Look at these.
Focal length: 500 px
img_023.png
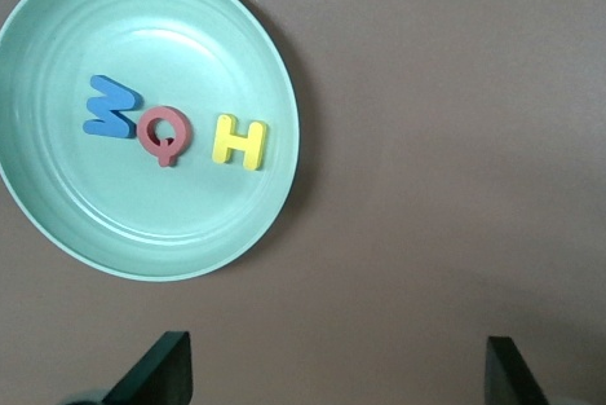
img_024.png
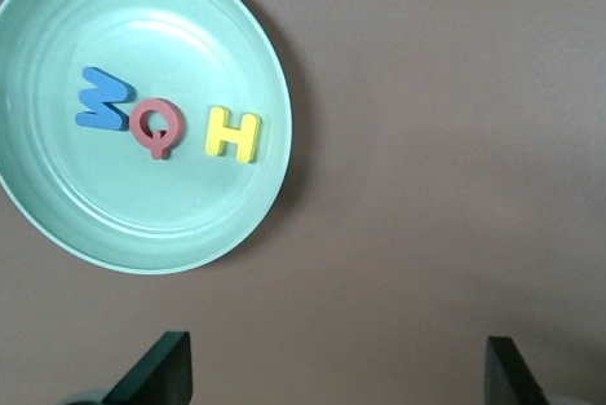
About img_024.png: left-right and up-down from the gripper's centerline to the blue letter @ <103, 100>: 161 mm left / 94 mm up
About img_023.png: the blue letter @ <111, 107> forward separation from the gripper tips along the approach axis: 163 mm
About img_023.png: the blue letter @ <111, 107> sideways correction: 156 mm left
